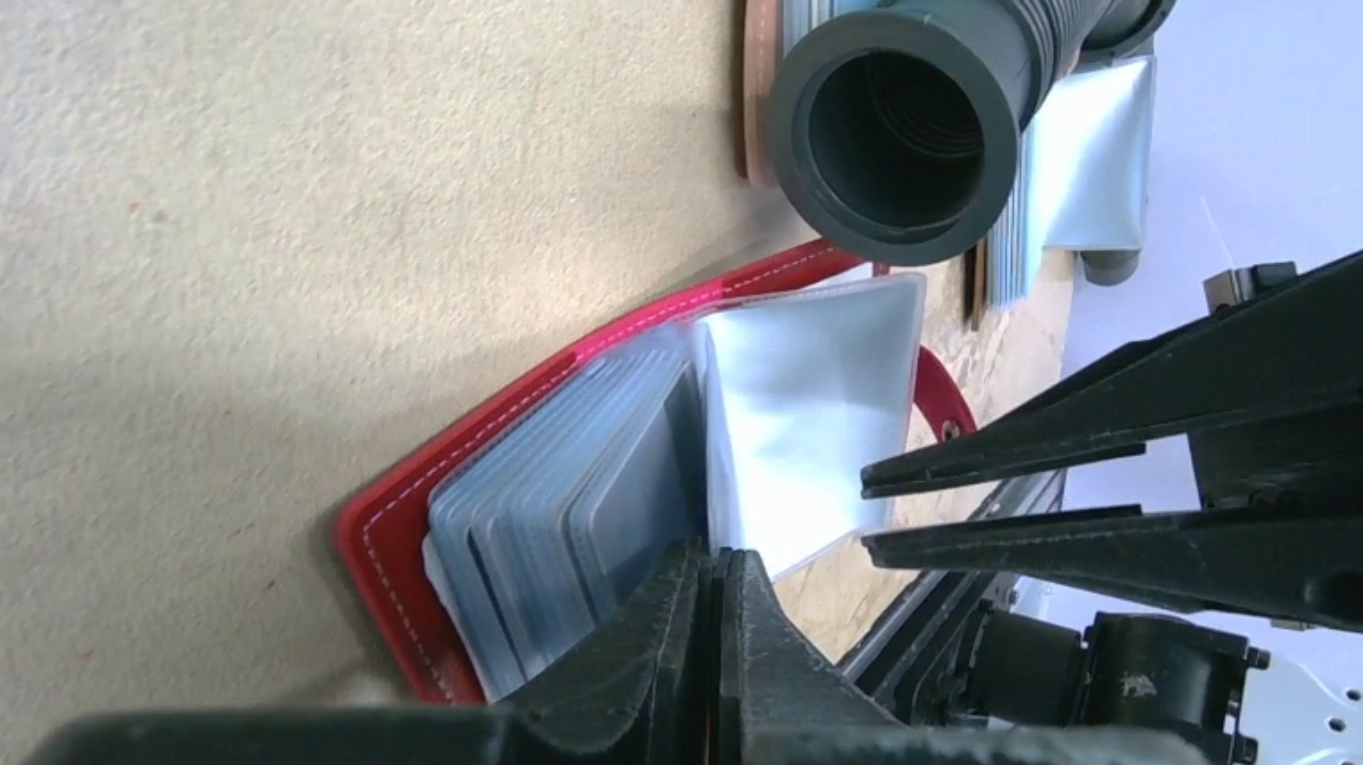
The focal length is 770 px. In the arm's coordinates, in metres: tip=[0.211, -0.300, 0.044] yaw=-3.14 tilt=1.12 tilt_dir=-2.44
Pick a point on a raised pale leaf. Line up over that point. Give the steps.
Raised pale leaf: at (802, 403)
Where the gripper would land: (573, 523)
Offset right in the picture: about 0.054 m
Offset up in the picture: about 0.021 m
Picture right, in the arm's axes = (cos(yaw), sin(yaw)) = (cos(-3.14), sin(-3.14)) = (-1.000, -0.002)
Picture up, in the arm's axes = (-sin(yaw), cos(yaw)) = (0.002, -1.000)
Move = offset right * picture right + offset up * picture up = 0.054 * (-1.000, -0.002) + 0.021 * (0.002, -1.000) = (-0.054, -0.021) m
New position = tip + move = (0.211, -0.300) + (-0.054, -0.021) = (0.157, -0.321) m
Distance to move = sqrt((-0.054)^2 + (-0.021)^2) = 0.058 m
Lined up already (within 0.02 m)? 0.058 >= 0.02, so no
